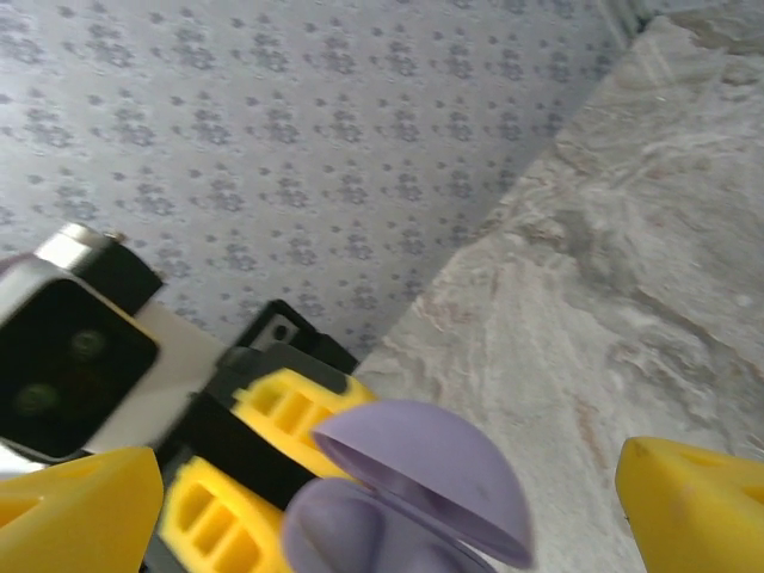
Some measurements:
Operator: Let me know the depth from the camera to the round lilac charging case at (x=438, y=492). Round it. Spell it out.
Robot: Eight centimetres.
